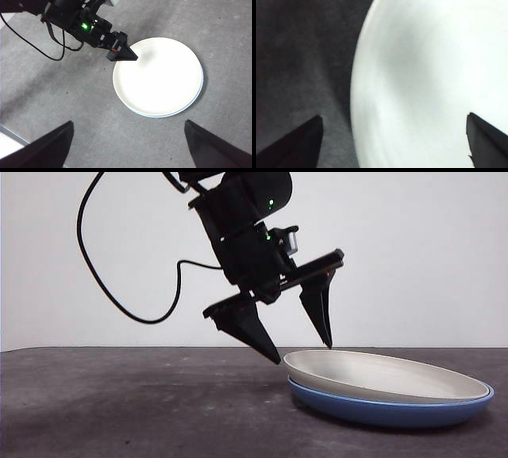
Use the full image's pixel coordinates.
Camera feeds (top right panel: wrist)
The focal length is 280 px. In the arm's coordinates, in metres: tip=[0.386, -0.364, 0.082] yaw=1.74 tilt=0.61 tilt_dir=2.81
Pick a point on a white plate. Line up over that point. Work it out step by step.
White plate: pixel (470, 62)
Where the gripper would land: (376, 118)
Offset right in the image ≈ 0.069 m
Offset up in the image ≈ 0.037 m
Image right, in the arm's axes = (cos(yaw), sin(yaw)) = (cos(1.74), sin(1.74)) = (-0.168, 0.986)
Image up, in the arm's axes = (-sin(yaw), cos(yaw)) = (-0.986, -0.168)
Move = offset right × image right + offset up × image up = 0.069 × (-0.168, 0.986) + 0.037 × (-0.986, -0.168) = (-0.048, 0.062) m
Target = tip + move = (0.386, -0.364) + (-0.048, 0.062) = (0.338, -0.302) m
Distance to move = √((-0.048)² + 0.062²) = 0.078 m
Already lined up (within 0.02 m)? 0.078 ≥ 0.02, so no
